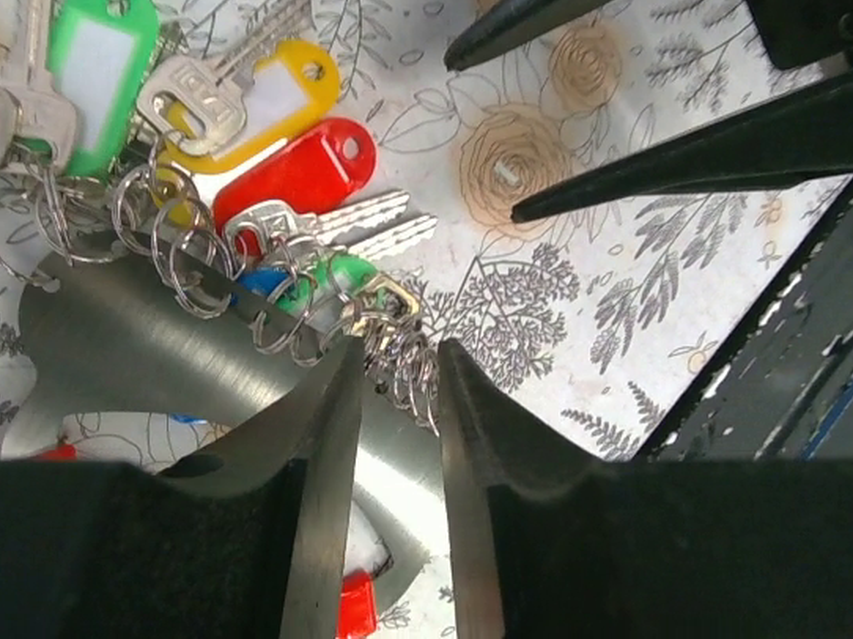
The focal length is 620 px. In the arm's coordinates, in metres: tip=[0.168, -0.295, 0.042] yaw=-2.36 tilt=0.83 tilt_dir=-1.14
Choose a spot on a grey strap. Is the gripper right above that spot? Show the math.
Grey strap: pixel (125, 340)
Going straight down, the gripper lands at: (370, 329)
Gap right in the picture ≈ -0.062 m
Gap up in the picture ≈ 0.000 m
Picture right, in the arm's axes = (cos(yaw), sin(yaw)) = (cos(-2.36), sin(-2.36)) = (-0.710, -0.704)
Picture up, in the arm's axes = (-sin(yaw), cos(yaw)) = (0.704, -0.710)
Move = gap right · picture right + gap up · picture up = -0.062 · (-0.710, -0.704) + 0.000 · (0.704, -0.710) = (0.044, 0.044) m
Goal = tip + move = (0.168, -0.295) + (0.044, 0.044) = (0.212, -0.251) m
Distance to move = √(0.044² + 0.044²) = 0.062 m
Lined up (within 0.02 m)? 0.062 ≥ 0.02, so no
